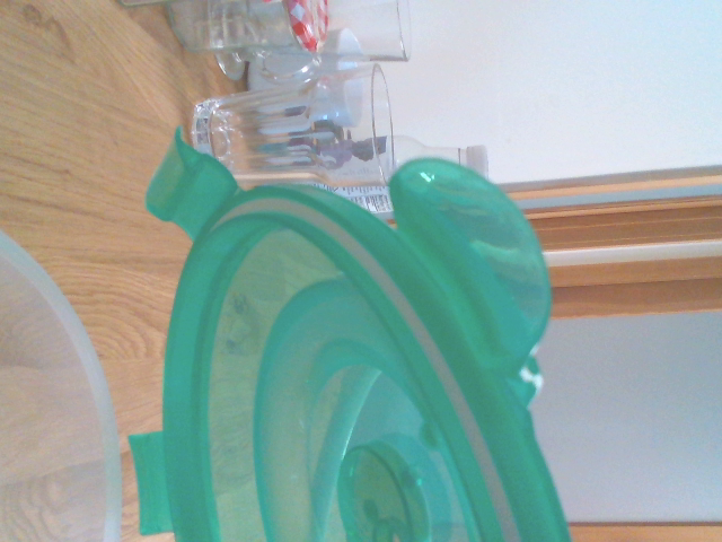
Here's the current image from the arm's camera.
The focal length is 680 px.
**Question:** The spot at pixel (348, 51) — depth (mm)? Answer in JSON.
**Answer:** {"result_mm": 524}

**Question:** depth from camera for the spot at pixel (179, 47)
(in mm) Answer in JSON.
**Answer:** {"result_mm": 495}

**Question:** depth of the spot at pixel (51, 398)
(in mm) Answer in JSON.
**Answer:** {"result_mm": 337}

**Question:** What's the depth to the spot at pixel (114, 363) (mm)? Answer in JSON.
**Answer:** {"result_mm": 391}

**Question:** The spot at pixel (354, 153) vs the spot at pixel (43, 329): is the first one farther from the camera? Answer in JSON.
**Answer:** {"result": true}

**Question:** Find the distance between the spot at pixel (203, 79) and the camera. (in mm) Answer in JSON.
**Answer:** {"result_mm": 540}

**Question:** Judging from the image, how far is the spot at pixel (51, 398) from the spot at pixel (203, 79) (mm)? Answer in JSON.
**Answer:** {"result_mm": 293}

